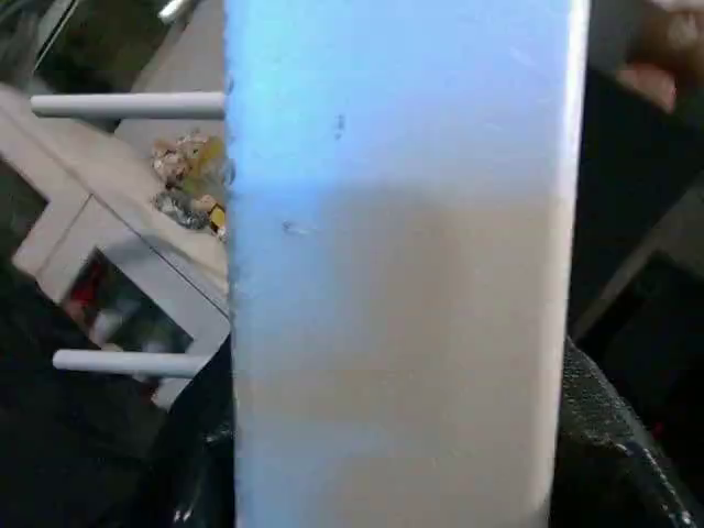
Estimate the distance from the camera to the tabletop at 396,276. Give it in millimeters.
From the viewpoint of this photo, the tabletop at 396,276 is 58 millimetres away.

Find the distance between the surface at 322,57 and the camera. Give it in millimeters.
The surface at 322,57 sits 56 millimetres from the camera.

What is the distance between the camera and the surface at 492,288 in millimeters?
In camera coordinates, the surface at 492,288 has a depth of 57 millimetres.

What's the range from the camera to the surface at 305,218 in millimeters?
The surface at 305,218 has a depth from the camera of 58 millimetres.

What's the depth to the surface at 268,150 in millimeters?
Looking through the camera, the surface at 268,150 is about 57 millimetres away.

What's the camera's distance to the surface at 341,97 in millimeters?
In camera coordinates, the surface at 341,97 has a depth of 56 millimetres.

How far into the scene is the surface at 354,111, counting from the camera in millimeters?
From the lens, the surface at 354,111 is about 56 millimetres away.

